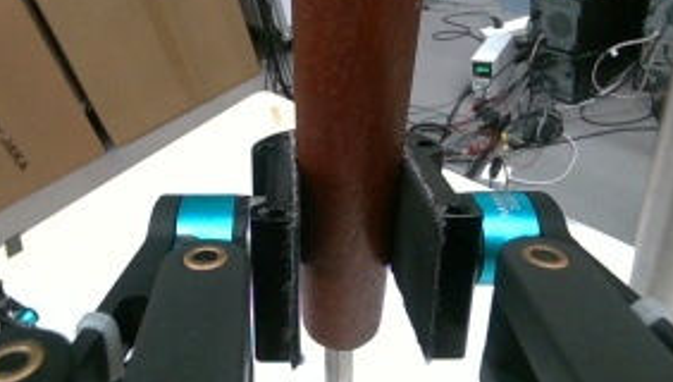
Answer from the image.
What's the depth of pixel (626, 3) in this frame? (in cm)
Depth: 159.6 centimeters.
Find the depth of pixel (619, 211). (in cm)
The depth is 136.9 centimeters.
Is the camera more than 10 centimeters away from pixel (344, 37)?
no
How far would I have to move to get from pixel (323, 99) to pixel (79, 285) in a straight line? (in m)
Just about 0.583 meters.
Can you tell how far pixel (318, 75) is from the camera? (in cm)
Its depth is about 7.7 centimeters.
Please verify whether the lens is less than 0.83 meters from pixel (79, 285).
yes
